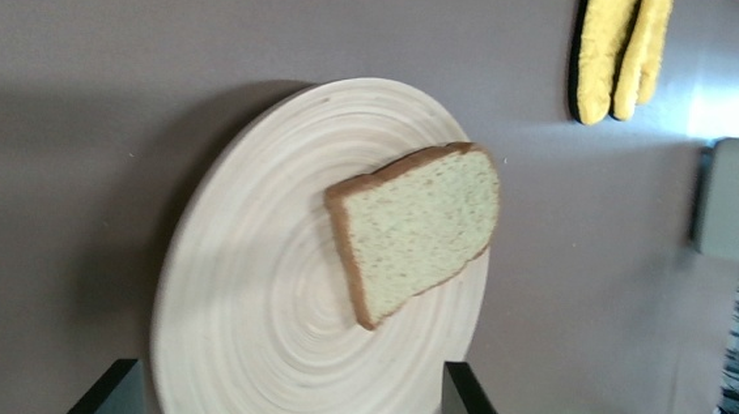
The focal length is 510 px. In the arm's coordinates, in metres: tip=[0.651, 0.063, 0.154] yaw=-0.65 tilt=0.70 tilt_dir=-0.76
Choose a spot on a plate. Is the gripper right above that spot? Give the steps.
Plate: pixel (289, 404)
Going straight down, the gripper lands at: (123, 278)
Error right in the picture ≈ 0.102 m
Error up in the picture ≈ -0.112 m
Picture right, in the arm's axes = (cos(yaw), sin(yaw)) = (cos(-0.65), sin(-0.65)) = (0.796, -0.605)
Picture up, in the arm's axes = (-sin(yaw), cos(yaw)) = (0.605, 0.796)
Move = error right × picture right + error up × picture up = 0.102 × (0.796, -0.605) + (-0.112) × (0.605, 0.796) = (0.013, -0.151) m
Target = tip + move = (0.651, 0.063) + (0.013, -0.151) = (0.664, -0.088) m
Length of the move = √(0.013² + (-0.151)²) = 0.152 m
Lined up (within 0.02 m)? 0.152 ≥ 0.02, so no
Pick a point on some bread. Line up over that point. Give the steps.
Bread: pixel (412, 221)
Going straight down, the gripper lands at: (123, 278)
Error right in the picture ≈ 0.197 m
Error up in the picture ≈ 0.010 m
Picture right, in the arm's axes = (cos(yaw), sin(yaw)) = (cos(-0.65), sin(-0.65)) = (0.796, -0.605)
Picture up, in the arm's axes = (-sin(yaw), cos(yaw)) = (0.605, 0.796)
Move = error right × picture right + error up × picture up = 0.197 × (0.796, -0.605) + 0.010 × (0.605, 0.796) = (0.163, -0.111) m
Target = tip + move = (0.651, 0.063) + (0.163, -0.111) = (0.814, -0.048) m
Length of the move = √(0.163² + (-0.111)²) = 0.197 m
Already lined up (within 0.02 m)? 0.197 ≥ 0.02, so no
